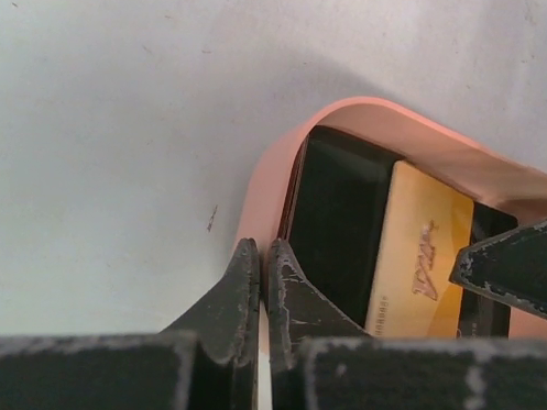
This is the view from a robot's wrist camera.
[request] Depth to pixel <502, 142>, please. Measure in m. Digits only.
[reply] 0.259
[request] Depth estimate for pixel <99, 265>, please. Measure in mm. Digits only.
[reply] 163
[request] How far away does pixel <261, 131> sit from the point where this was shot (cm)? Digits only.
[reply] 19.6
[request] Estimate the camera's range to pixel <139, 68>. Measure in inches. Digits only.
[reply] 7.0
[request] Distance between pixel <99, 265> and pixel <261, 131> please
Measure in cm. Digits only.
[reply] 8.2
